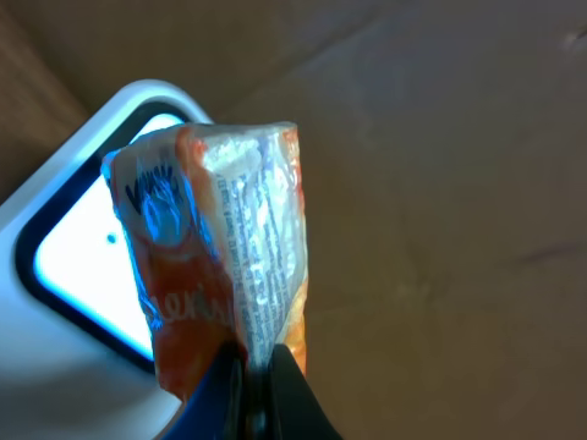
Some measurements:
Between the surface at column 561, row 64 and the surface at column 482, row 392, the object deeper in the scene is the surface at column 482, row 392.
Looking at the surface at column 71, row 403 and the surface at column 412, row 370, the camera sits closer to the surface at column 71, row 403.
The scene depth at the surface at column 543, row 410 is 26.7 cm.
Between the surface at column 482, row 392 and the surface at column 528, row 287, the distance is 9.3 cm.
The surface at column 539, row 361 lies at roughly 24.6 cm from the camera.
The depth of the surface at column 528, row 287 is 22.1 cm.
